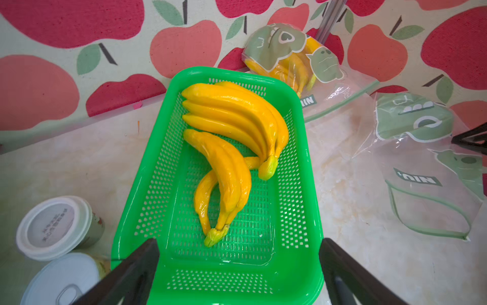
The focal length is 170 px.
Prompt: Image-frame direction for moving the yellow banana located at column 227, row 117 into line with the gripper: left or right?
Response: right

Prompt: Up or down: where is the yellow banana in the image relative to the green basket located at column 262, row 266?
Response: up

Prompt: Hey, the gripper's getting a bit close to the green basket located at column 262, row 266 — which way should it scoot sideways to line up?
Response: right

